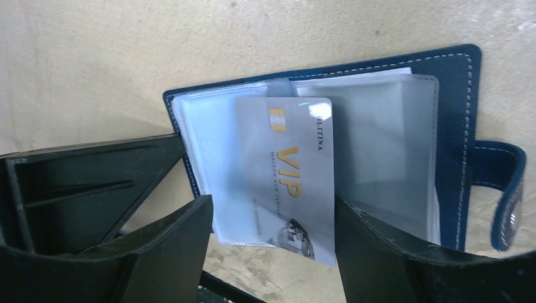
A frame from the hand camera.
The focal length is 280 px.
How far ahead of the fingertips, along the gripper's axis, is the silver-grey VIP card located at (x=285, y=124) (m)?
~0.021m.
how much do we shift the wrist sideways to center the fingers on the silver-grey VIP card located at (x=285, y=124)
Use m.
0.008m right.
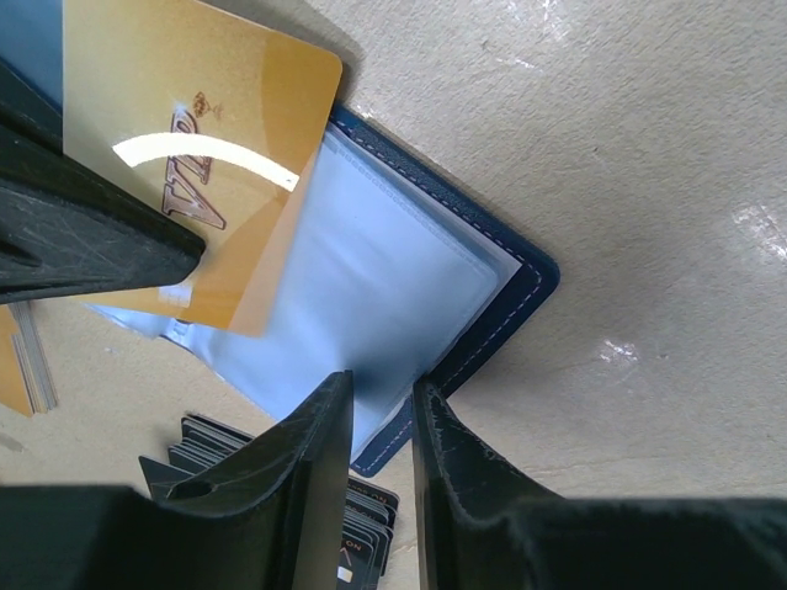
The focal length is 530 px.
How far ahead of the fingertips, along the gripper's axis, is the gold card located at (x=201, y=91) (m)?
~0.031m.
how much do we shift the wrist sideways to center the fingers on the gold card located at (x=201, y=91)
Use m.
0.038m left.
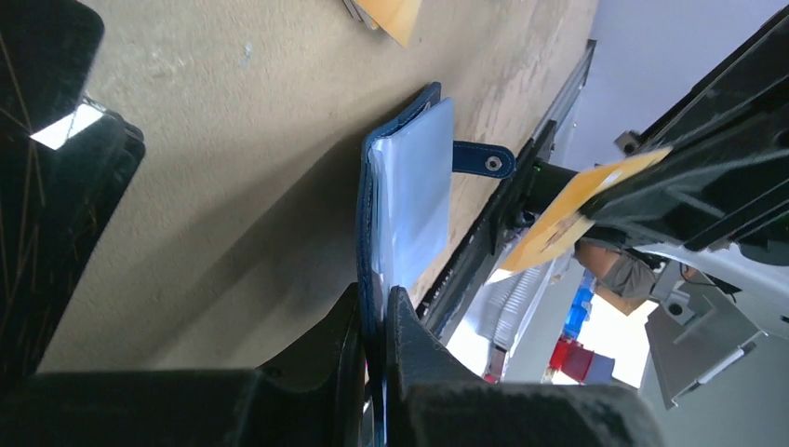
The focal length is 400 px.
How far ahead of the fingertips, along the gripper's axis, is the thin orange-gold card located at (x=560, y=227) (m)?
~0.033m.
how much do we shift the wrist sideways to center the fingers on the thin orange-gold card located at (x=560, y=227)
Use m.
0.077m right.
